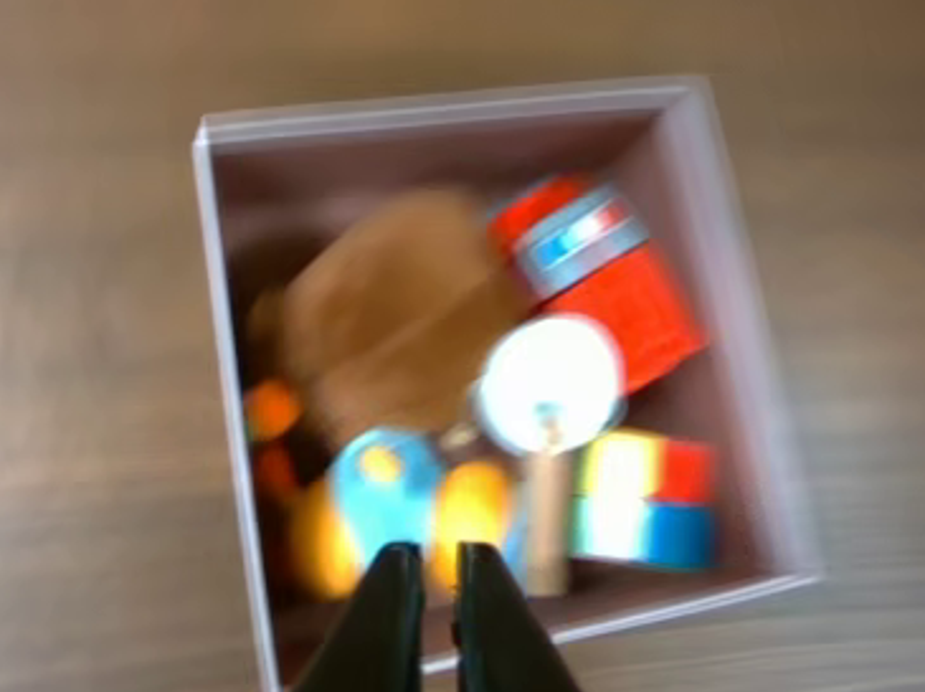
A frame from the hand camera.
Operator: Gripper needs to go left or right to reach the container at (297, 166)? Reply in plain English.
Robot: With the gripper as reference, the container at (297, 166) sits to the left.
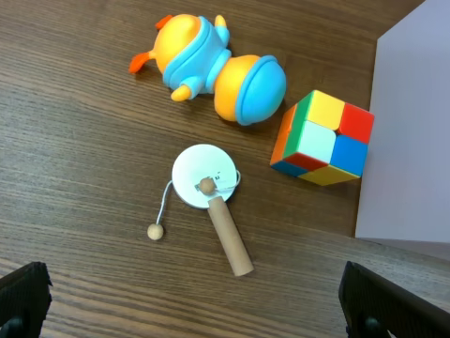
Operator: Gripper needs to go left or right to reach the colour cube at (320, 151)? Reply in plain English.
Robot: With the gripper as reference, the colour cube at (320, 151) sits to the right.
